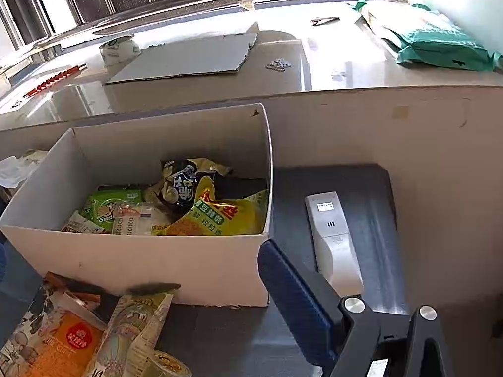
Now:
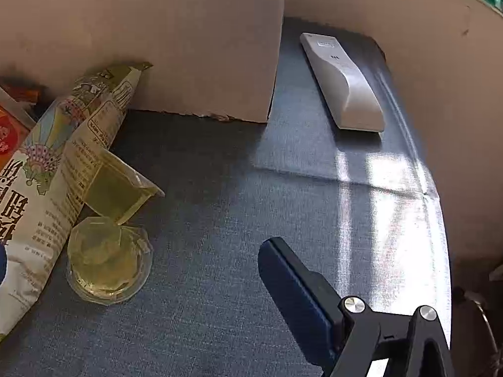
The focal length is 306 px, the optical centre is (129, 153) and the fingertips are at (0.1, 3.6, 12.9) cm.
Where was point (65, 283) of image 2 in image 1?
out of view
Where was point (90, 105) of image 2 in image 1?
[140, 327]
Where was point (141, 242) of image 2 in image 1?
out of view
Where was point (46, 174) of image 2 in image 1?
[118, 375]
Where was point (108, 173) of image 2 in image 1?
[156, 368]
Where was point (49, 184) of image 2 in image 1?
out of view
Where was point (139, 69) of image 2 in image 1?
[171, 293]
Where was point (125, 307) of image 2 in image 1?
out of view
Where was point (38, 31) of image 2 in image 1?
[95, 264]
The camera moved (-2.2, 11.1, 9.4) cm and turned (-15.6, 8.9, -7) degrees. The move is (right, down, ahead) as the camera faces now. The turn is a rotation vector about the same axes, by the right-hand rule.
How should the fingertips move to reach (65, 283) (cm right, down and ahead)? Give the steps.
Same point in image 1: out of view, so can't triangulate
Depth by eye ≈ 15.5 cm
Right of the camera ≈ -3.5 cm
Down from the camera ≈ 7.2 cm
From the fingertips = (right, down, depth) - fingertips = (-3.5, 7.2, 15.5) - (0.1, 3.6, 12.9) = (-3.6, 3.6, 2.6) cm
If I closed now, would that point be between the fingertips? no
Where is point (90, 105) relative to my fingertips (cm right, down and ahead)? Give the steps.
Same point in image 1: (140, 327)
Lens distortion: too large to triangulate
Depth by eye ≈ 17.7 cm
Right of the camera = (x - centre x) × depth / focal length = (90 - 129) × 17.7 / 306 = -2.3 cm
Down from the camera = (y - centre y) × depth / focal length = (105 - 153) × 17.7 / 306 = -2.8 cm
From the fingertips = (right, down, depth) - fingertips = (-2.3, -2.8, 17.7) - (0.1, 3.6, 12.9) = (-2.4, -6.4, 4.8) cm
If I closed now, would that point be between the fingertips? no
